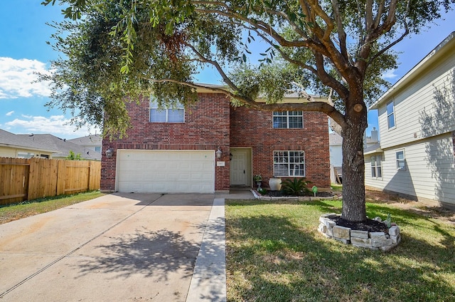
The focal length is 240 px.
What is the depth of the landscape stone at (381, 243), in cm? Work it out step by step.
Edges: (371, 243), (392, 242)
Physical span ≈ 36.2 cm
Apparent span = √((392 - 371)² + (243 - 242)²) = 21 px
Depth = focal length × physical span / apparent span = 240 × 36.2 / 21 = 413.7 cm
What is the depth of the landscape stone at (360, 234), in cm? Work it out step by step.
Edges: (350, 233), (368, 235)
Physical span ≈ 32.8 cm
Apparent span = √((368 - 350)² + (235 - 233)²) = 18 px
Depth = focal length × physical span / apparent span = 240 × 32.8 / 18 = 437.3 cm
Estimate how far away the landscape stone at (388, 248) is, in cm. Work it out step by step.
Edges: (378, 248), (397, 245)
Physical span ≈ 33.0 cm
Apparent span = √((397 - 378)² + (248 - 245)²) = 19 px
Depth = focal length × physical span / apparent span = 240 × 33.0 / 19 = 416.8 cm
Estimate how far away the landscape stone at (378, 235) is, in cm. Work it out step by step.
Edges: (369, 236), (386, 236)
Physical span ≈ 29.8 cm
Apparent span = 386 - 369 = 17 px
Depth = focal length × physical span / apparent span = 240 × 29.8 / 17 = 420.7 cm
